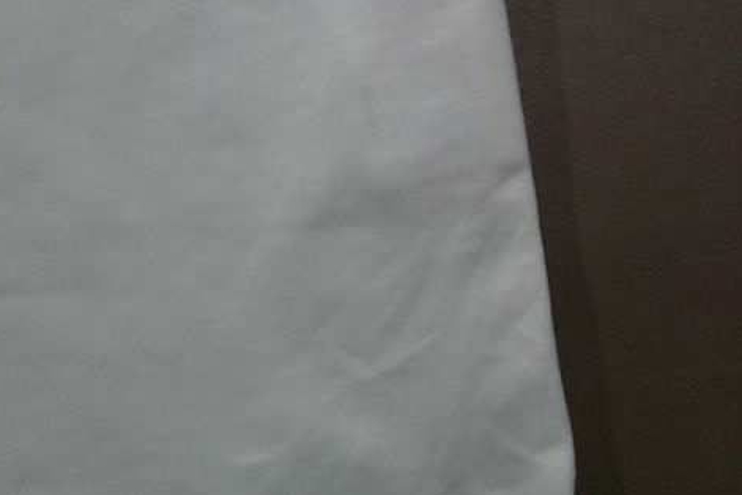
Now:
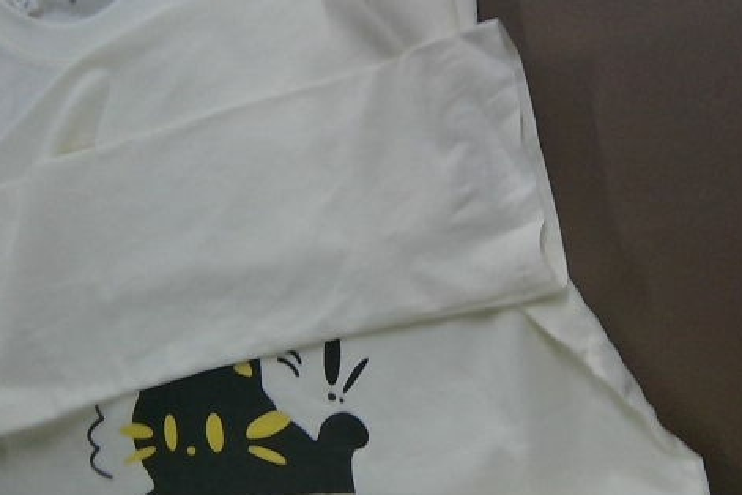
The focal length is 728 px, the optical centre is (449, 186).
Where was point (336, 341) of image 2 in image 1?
out of view
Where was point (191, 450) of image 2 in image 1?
out of view
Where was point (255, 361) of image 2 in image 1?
out of view
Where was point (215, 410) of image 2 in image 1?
out of view
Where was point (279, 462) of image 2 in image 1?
out of view
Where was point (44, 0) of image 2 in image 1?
out of view
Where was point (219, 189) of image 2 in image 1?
out of view
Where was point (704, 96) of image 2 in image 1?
out of view
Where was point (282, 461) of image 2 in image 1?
out of view
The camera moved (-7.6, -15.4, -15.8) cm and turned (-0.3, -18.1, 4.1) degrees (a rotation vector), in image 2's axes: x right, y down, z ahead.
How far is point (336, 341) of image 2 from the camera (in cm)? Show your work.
Same point in image 1: out of view, so can't triangulate
Depth by eye ≈ 35.5 cm
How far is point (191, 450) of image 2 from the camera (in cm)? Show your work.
Same point in image 1: out of view, so can't triangulate
Depth by eye ≈ 38.6 cm
